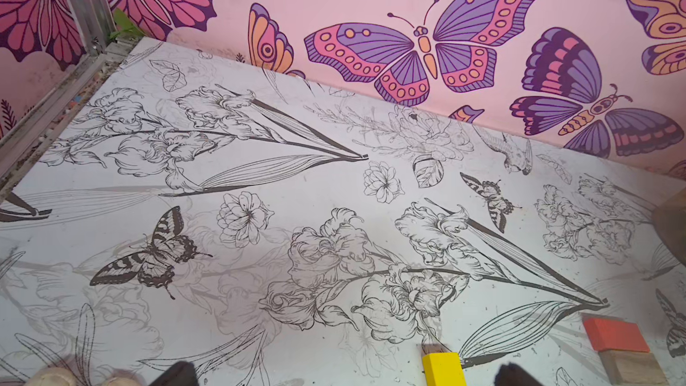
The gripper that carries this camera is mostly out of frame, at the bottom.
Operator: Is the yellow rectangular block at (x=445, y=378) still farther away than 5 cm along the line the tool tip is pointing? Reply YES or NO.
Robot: YES
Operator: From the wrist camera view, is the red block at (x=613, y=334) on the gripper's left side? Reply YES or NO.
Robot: NO
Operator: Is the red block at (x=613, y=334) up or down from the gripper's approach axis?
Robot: down
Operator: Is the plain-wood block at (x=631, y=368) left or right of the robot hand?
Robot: right
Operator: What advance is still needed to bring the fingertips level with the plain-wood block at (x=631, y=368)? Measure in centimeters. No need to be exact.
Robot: 15 cm
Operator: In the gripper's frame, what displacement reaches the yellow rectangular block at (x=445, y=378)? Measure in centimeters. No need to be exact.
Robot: 9 cm to the right, then 16 cm down, then 11 cm forward
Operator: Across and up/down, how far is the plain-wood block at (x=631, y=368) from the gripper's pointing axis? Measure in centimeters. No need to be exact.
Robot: 29 cm to the right, then 20 cm down
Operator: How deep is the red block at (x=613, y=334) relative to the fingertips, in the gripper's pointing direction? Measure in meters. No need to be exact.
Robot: 0.18 m
